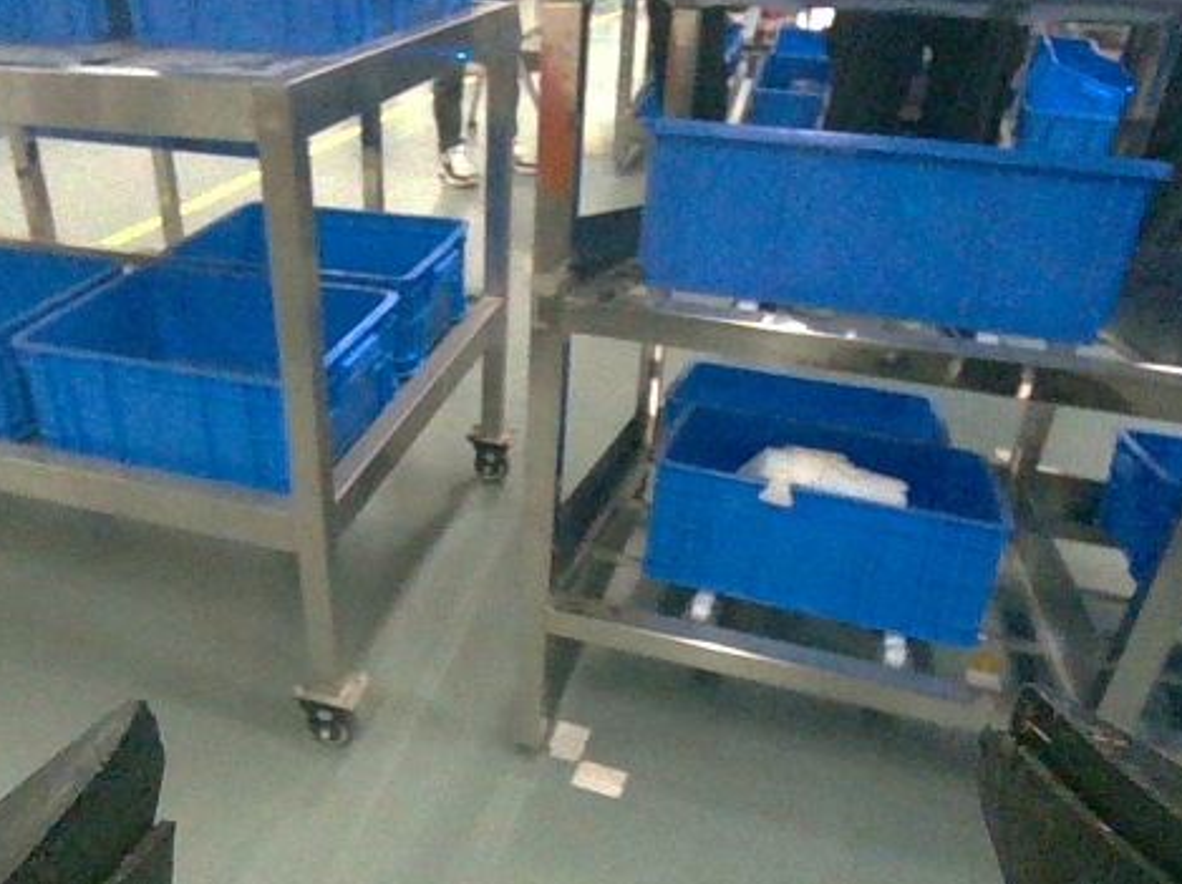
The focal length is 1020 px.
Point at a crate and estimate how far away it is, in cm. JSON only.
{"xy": [913, 230], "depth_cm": 100.6}
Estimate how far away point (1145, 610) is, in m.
1.036
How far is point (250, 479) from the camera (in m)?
1.316
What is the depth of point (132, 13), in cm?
131.6
